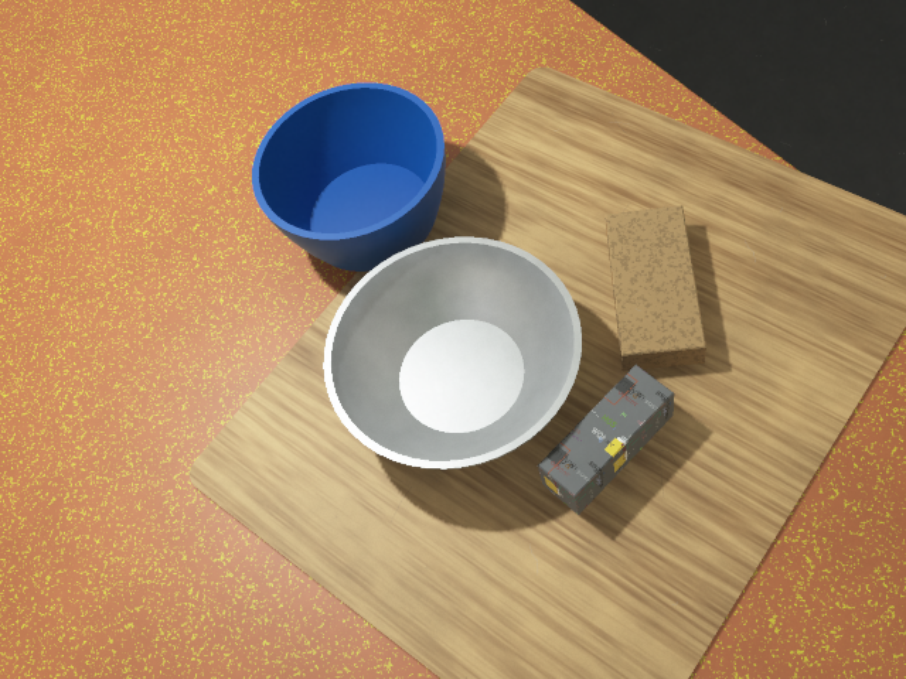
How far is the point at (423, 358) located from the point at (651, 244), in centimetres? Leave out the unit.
16.1
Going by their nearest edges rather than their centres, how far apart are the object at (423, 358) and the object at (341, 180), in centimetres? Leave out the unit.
1.2
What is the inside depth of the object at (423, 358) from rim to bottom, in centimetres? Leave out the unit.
3.9
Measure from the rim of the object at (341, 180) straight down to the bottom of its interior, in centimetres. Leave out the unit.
6.1
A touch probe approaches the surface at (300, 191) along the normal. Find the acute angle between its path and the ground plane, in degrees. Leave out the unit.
19
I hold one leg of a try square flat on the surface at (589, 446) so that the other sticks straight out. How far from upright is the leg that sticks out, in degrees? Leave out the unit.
0
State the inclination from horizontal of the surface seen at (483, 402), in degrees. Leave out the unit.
0
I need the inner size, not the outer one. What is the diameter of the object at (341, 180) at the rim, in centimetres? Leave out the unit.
12.1
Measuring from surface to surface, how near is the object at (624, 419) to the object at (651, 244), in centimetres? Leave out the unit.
1.2
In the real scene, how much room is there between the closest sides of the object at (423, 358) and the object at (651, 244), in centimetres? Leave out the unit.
3.0
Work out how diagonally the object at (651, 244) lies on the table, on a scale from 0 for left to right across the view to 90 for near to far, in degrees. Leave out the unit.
89
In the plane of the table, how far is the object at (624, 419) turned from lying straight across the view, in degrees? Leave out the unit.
44
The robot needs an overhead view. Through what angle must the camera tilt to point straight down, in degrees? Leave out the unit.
31
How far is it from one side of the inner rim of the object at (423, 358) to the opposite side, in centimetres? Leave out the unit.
14.6
